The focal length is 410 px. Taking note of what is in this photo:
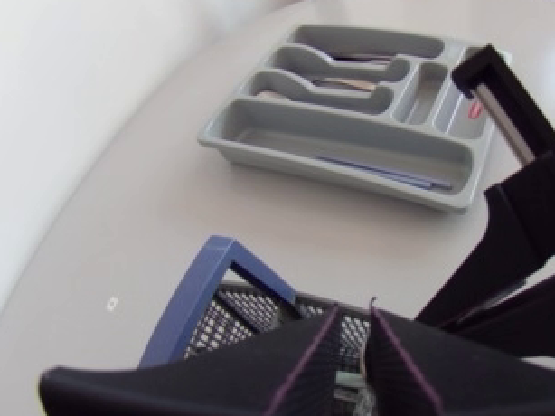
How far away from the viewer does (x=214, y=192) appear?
558 millimetres

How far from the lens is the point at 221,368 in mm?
60

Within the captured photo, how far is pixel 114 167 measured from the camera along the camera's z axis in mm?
698

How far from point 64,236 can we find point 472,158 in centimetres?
63.5

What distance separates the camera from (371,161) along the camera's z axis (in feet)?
1.593

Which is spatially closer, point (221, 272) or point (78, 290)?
point (221, 272)

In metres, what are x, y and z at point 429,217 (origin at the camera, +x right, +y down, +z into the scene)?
(0.160, 0.011, 0.413)

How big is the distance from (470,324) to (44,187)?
2.422ft

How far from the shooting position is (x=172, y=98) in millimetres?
765

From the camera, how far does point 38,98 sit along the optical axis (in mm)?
619

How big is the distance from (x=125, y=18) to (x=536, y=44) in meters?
0.748

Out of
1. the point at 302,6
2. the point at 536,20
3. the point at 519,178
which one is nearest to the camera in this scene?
the point at 519,178

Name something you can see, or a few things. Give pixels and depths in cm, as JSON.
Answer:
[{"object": "grey organizer", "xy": [335, 145], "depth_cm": 52.3}]

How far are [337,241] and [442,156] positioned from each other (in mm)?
155

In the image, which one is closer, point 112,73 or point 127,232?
point 127,232

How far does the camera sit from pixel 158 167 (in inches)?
25.35

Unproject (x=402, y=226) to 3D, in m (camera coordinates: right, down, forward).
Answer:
(0.131, 0.020, 0.420)

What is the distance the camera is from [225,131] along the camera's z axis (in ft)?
1.868
